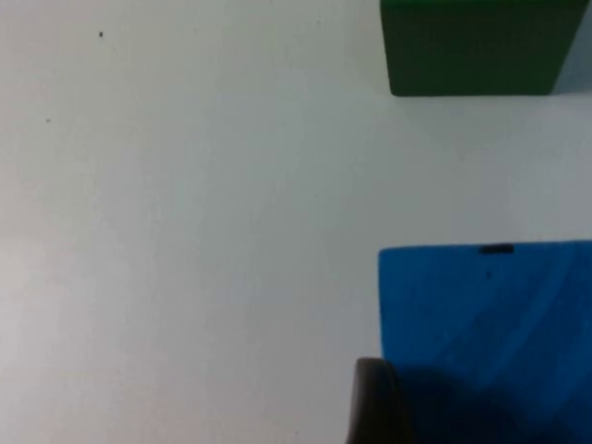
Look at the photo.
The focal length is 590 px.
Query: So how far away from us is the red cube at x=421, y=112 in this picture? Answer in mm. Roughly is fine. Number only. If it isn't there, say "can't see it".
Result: can't see it
Query: Find the green cube. Give the pixel, then the depth in mm. If it isn't there, say "can't see it".
Result: x=484, y=41, 169 millimeters
Query: Quick sanity check: the point at x=309, y=91 more than 90 millimeters out from the camera? Return a boolean.
Result: True
Query: Where in the image do you see a blue cube, and how far from the camera (in mm)? If it isn't there, say "can't see it".
Result: x=489, y=344, 119 millimeters
